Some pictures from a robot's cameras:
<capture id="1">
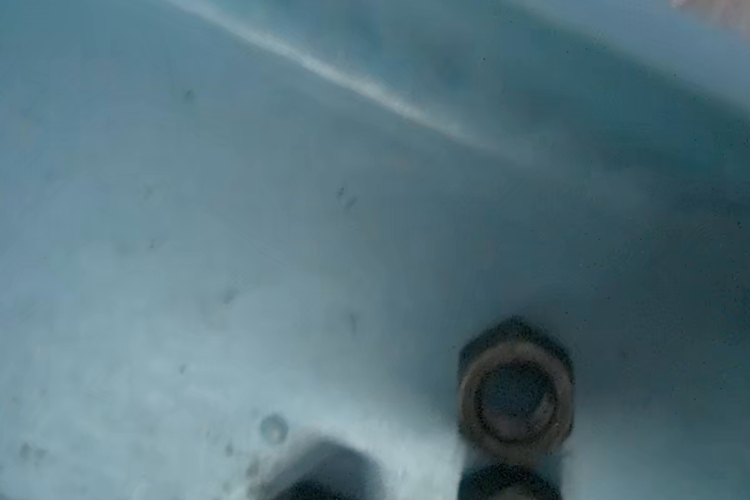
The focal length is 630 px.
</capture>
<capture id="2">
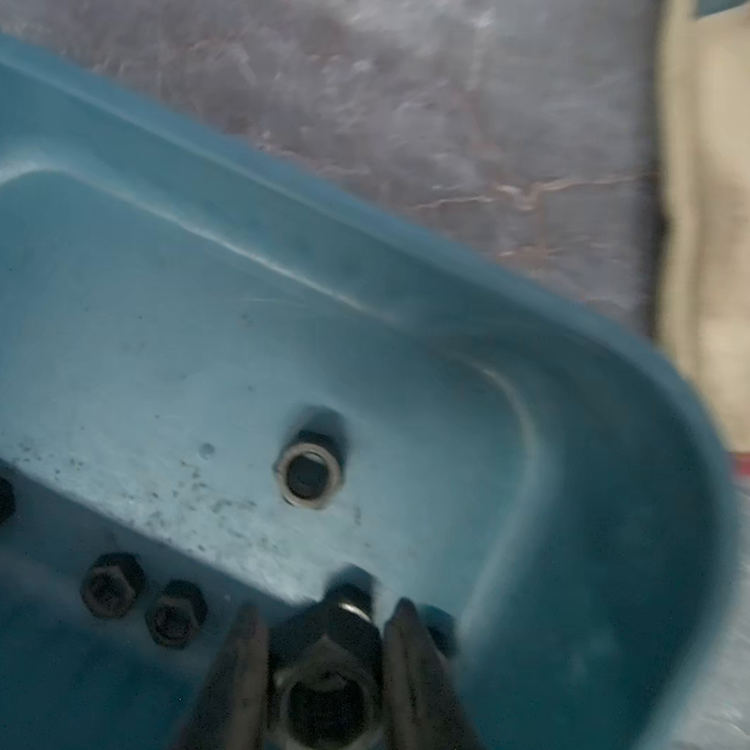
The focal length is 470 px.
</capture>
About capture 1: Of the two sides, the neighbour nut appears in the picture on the right.
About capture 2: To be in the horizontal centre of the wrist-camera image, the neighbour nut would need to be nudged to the right.
